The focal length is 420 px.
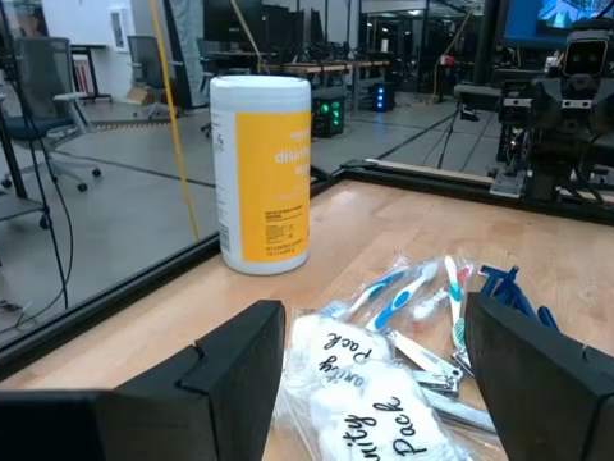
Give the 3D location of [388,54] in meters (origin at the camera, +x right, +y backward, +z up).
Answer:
(0.985, -4.943, 2.121)

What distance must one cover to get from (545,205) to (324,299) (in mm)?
462

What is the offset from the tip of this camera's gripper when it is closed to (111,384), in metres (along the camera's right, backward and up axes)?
(-0.170, -0.224, -0.101)

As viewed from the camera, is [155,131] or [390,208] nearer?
[390,208]

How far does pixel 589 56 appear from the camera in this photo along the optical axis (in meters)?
0.495

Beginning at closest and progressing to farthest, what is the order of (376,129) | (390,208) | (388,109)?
1. (390,208)
2. (376,129)
3. (388,109)

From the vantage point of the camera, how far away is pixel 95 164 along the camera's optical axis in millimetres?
3668

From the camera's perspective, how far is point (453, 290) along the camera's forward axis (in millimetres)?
451

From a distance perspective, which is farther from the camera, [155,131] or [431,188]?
[155,131]

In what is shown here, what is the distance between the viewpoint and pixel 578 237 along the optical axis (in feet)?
1.935

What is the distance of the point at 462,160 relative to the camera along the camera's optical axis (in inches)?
127.68

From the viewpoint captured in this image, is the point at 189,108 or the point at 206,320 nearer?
the point at 206,320

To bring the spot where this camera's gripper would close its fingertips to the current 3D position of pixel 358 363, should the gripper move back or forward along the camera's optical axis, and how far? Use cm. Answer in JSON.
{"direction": "forward", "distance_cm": 16.8}

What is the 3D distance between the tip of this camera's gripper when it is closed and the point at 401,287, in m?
0.371

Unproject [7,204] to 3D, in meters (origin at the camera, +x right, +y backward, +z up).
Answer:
(-1.823, -2.632, 0.159)

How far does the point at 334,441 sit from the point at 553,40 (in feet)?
4.038

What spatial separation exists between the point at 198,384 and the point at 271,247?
417 millimetres

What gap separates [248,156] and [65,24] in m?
5.808

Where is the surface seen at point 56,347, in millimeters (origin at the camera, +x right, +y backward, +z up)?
(-220, -376, -103)

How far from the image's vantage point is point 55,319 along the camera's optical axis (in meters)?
0.392

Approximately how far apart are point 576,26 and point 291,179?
45.8 cm

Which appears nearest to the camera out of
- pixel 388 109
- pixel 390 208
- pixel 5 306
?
pixel 390 208

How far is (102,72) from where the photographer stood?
17.333 ft

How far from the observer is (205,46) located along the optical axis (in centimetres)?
440.7

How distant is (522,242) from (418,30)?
16.270 feet

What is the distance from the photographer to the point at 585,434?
5.9 centimetres

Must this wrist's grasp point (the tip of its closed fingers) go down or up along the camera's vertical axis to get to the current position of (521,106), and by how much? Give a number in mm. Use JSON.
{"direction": "up", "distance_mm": 188}
